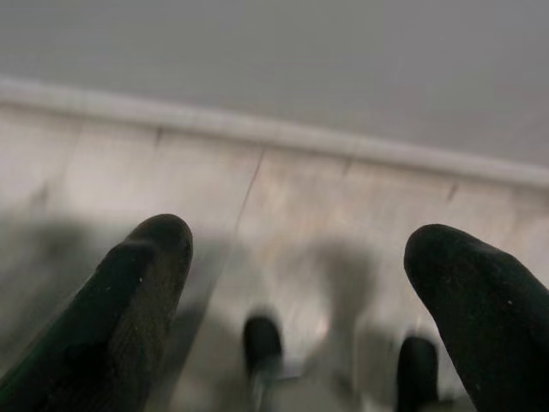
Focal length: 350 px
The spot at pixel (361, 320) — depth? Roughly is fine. The depth is 65cm.
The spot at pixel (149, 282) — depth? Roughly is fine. The depth is 7cm.
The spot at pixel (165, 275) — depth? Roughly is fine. The depth is 8cm.
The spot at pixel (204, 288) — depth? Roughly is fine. The depth is 63cm.
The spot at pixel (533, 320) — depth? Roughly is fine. The depth is 6cm.
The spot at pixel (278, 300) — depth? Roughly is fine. The depth is 64cm.
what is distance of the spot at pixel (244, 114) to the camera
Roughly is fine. Somewhere near 59cm.
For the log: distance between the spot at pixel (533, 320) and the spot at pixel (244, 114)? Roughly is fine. Around 57cm, point to point.
